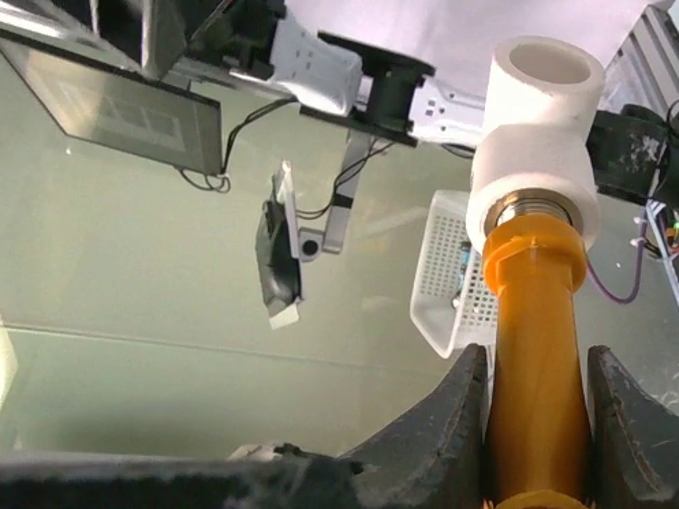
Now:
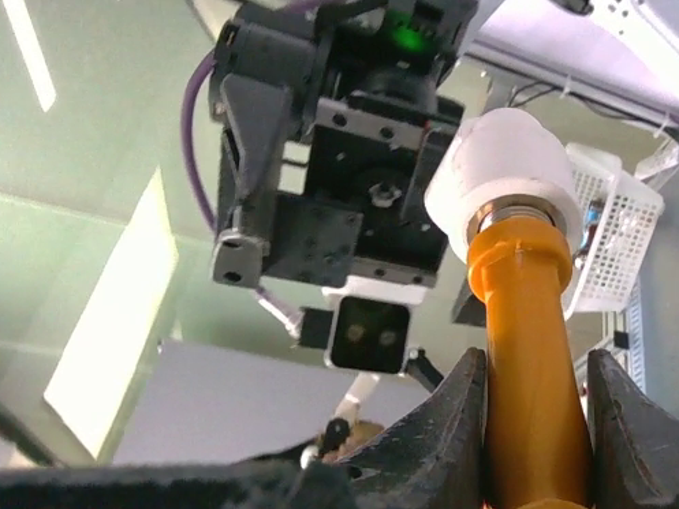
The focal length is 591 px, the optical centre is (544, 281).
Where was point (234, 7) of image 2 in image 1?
[64, 64]
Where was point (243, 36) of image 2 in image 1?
moved
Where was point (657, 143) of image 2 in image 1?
hidden
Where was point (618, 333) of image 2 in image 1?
hidden
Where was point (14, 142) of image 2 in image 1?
out of view
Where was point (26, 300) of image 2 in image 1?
out of view
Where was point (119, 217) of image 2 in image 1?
out of view
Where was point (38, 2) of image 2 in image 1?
out of view
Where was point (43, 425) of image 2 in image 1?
out of view
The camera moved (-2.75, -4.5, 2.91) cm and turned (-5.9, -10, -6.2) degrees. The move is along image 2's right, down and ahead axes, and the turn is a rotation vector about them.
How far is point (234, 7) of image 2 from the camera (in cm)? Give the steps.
In image 1: (64, 64)
Lens distortion: too large to triangulate
Estimated depth ≈ 63.7 cm
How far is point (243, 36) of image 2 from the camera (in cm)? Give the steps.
In image 1: it moved, so can't triangulate
Estimated depth ≈ 28.6 cm
